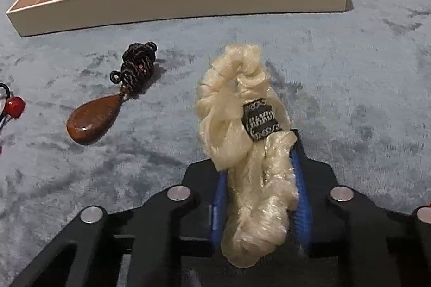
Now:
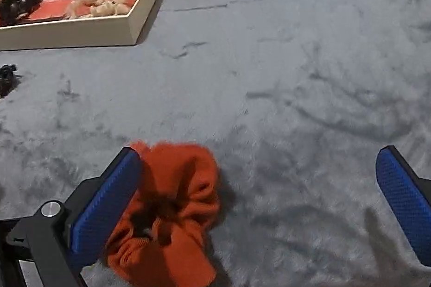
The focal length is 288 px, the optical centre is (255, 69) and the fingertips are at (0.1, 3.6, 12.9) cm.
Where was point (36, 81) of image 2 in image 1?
[199, 66]
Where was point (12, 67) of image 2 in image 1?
[149, 46]
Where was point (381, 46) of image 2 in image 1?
out of view
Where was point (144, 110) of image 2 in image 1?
[418, 102]
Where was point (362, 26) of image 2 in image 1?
out of view
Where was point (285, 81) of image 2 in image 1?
out of view
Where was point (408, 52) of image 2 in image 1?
out of view
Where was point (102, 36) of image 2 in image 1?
out of view
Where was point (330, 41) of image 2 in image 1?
out of view
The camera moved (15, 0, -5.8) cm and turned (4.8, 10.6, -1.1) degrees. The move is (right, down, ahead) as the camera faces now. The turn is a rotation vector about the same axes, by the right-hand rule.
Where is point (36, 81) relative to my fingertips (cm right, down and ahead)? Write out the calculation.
Match in image 1: (199, 66)
Lens distortion: too large to triangulate
Estimated depth ≈ 22.2 cm
Right of the camera ≈ -21.6 cm
Down from the camera ≈ 1.1 cm
Offset = (right, down, depth) − fingertips = (-21.6, 1.1, 22.2) − (0.1, 3.6, 12.9) = (-21.7, -2.5, 9.3) cm
Would closing now pinch that exact spot? no
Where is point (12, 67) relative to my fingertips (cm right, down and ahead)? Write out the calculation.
Match in image 1: (149, 46)
Lens distortion: too large to triangulate
Estimated depth ≈ 21.2 cm
Right of the camera ≈ -24.5 cm
Down from the camera ≈ -0.2 cm
Offset = (right, down, depth) − fingertips = (-24.5, -0.2, 21.2) − (0.1, 3.6, 12.9) = (-24.6, -3.8, 8.3) cm
Would closing now pinch that exact spot? no
